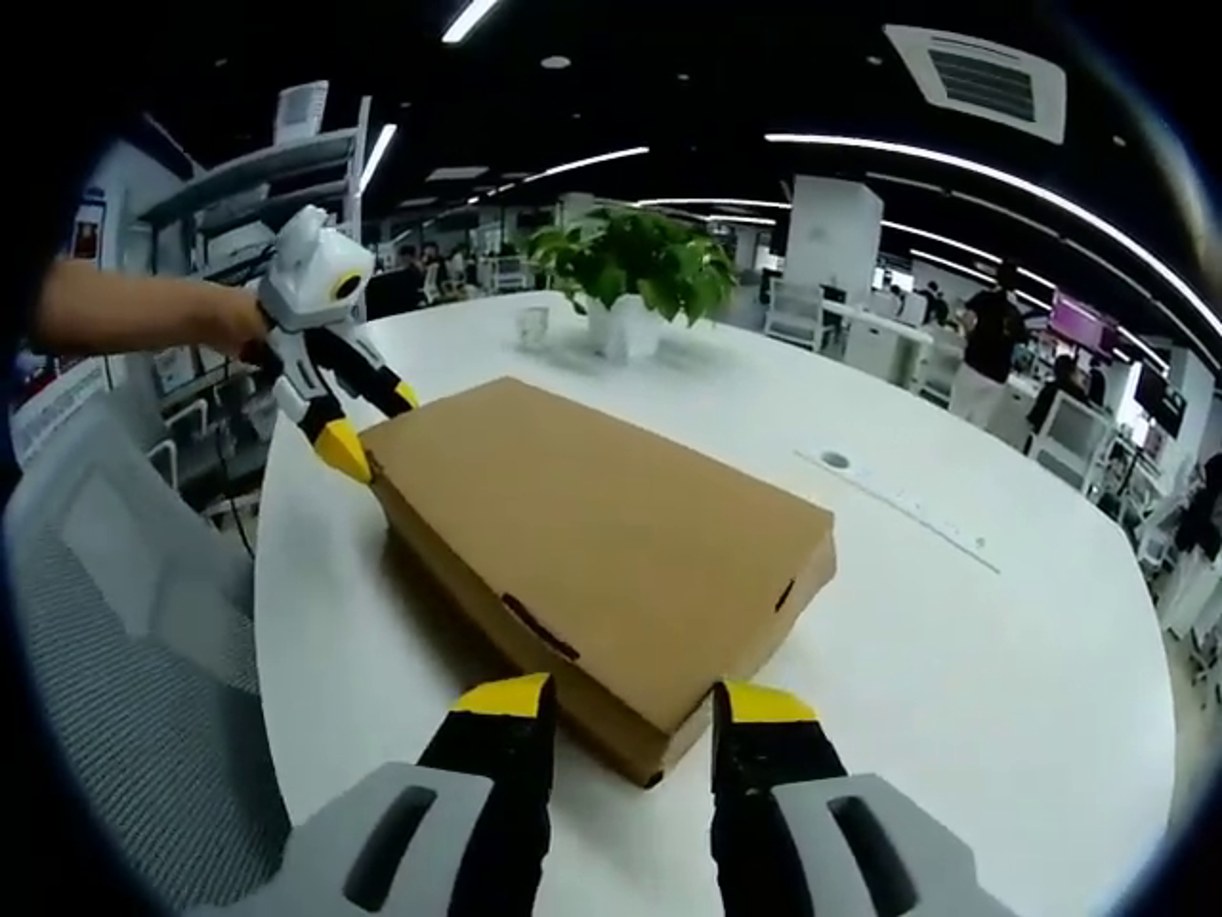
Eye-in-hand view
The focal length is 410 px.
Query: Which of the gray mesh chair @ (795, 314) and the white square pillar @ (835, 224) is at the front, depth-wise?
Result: gray mesh chair
